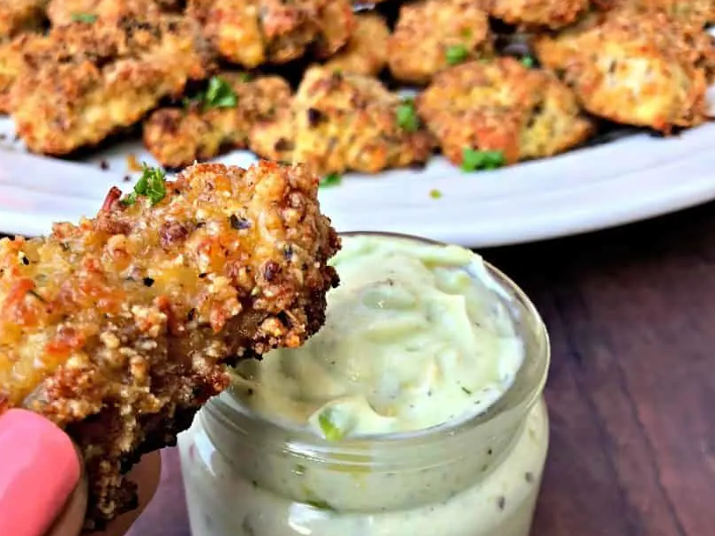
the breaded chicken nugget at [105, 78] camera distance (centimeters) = 39.2
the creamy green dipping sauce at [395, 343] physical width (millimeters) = 46
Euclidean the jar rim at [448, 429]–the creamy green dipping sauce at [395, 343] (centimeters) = 2.1
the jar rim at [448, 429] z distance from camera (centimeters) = 24.5
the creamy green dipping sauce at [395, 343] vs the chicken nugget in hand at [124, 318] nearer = chicken nugget in hand
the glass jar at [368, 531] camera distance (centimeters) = 25.4
